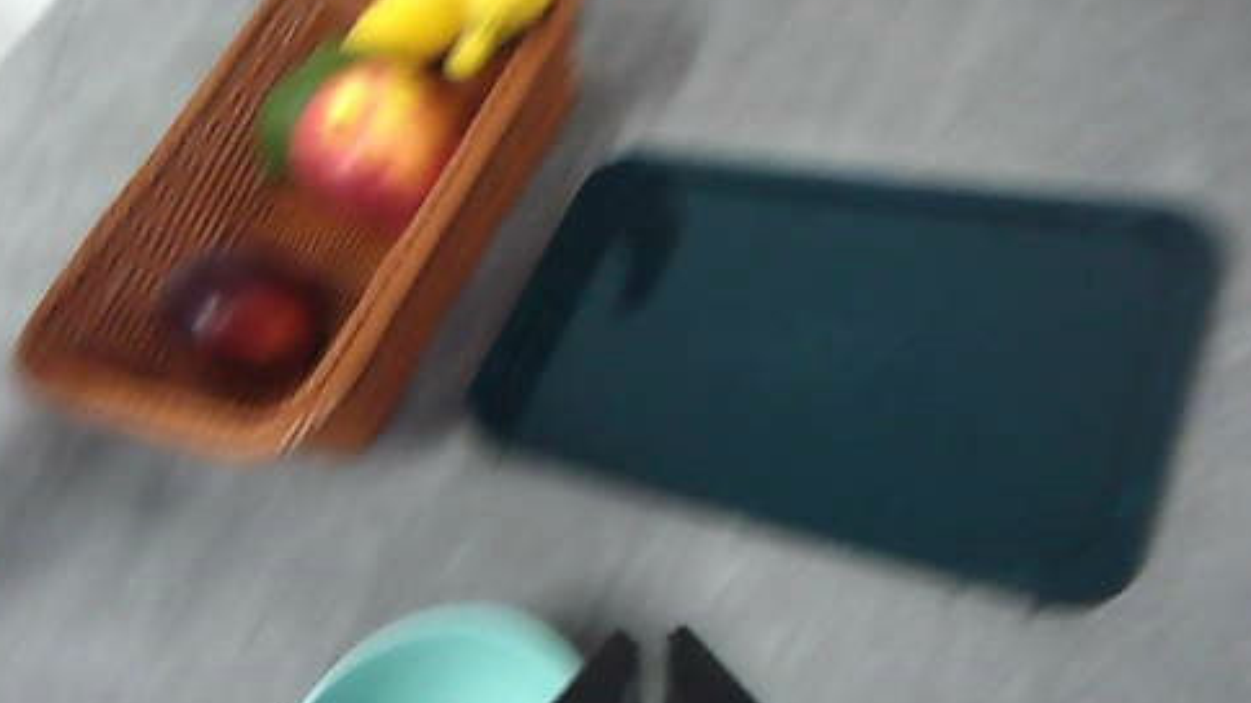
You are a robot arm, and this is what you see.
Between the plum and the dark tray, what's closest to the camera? dark tray
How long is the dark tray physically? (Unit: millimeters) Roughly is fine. 268
